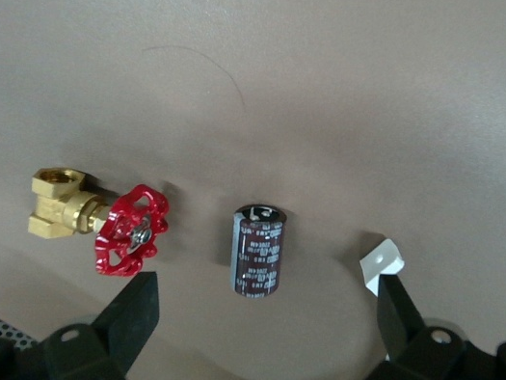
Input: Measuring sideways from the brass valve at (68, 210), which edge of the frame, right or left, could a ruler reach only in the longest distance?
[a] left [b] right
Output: [b] right
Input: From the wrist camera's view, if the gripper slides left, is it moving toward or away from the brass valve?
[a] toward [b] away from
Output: [a] toward
